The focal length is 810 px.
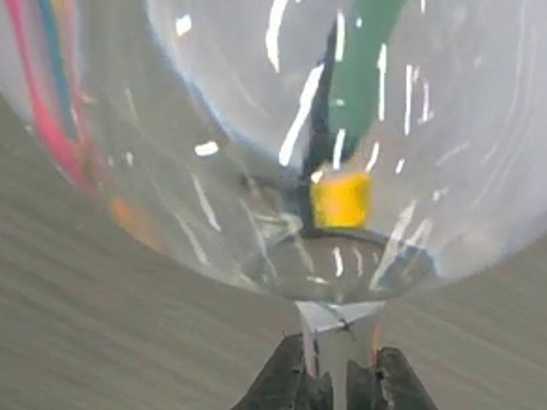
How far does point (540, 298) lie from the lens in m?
0.575

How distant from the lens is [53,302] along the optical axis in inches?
19.30

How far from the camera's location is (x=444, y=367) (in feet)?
1.709

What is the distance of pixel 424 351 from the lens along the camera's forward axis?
0.524 metres

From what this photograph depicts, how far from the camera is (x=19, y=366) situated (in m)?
0.462

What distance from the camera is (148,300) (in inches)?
19.88

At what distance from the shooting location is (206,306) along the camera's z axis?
51.0cm

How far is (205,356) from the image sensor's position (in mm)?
490
